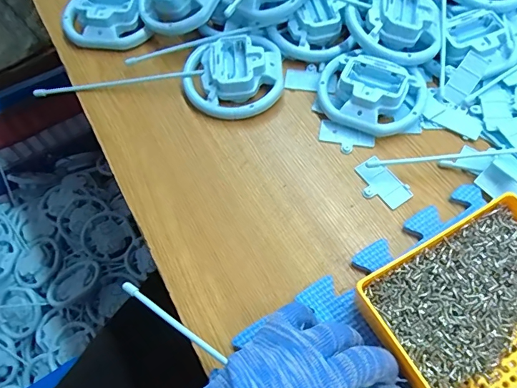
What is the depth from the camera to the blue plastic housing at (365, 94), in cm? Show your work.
Edges: (319, 78), (422, 112)
Actual size across the view: about 10.7 cm
Apparent size = sqrt((422 - 319)^2 + (112 - 78)^2) = 108 px
Focal length: about 400 px
Depth = focal length * actual size / apparent size = 400 * 10.7 / 108 = 39.6 cm
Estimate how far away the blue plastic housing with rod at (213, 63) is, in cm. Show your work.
Edges: (37, 96), (257, 35)
Actual size across the view: about 23.3 cm
Apparent size = sqrt((257 - 37)^2 + (96 - 35)^2) = 228 px
Depth = focal length * actual size / apparent size = 400 * 23.3 / 228 = 40.9 cm
